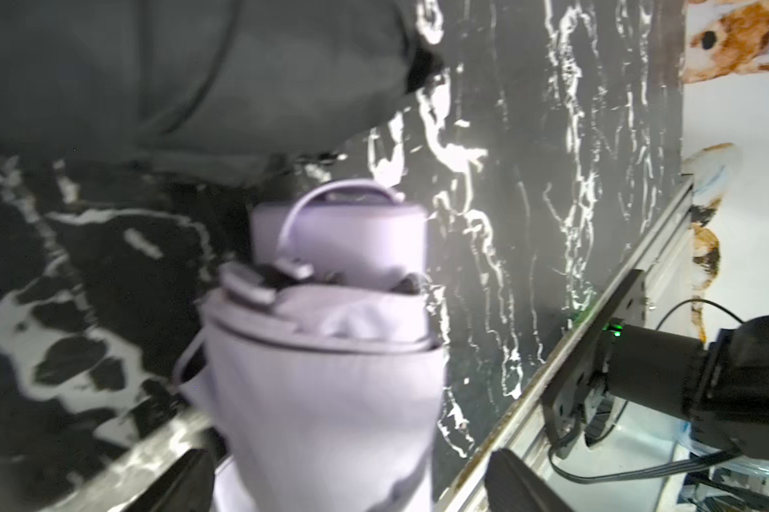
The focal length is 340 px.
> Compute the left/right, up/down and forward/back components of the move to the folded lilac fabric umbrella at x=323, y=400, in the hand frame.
0.3 in left / 1.2 in up / 0.3 in back
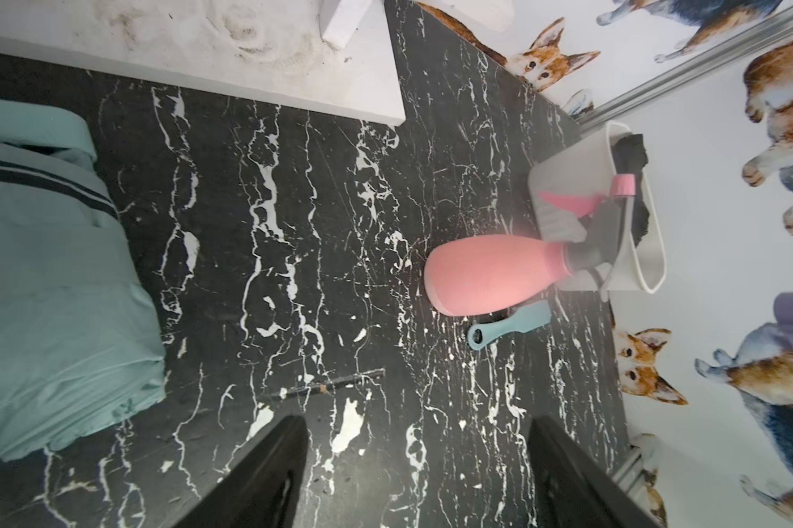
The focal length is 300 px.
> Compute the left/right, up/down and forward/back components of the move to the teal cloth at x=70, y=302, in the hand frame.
6.4 in left / 0.4 in up / 2.1 in forward
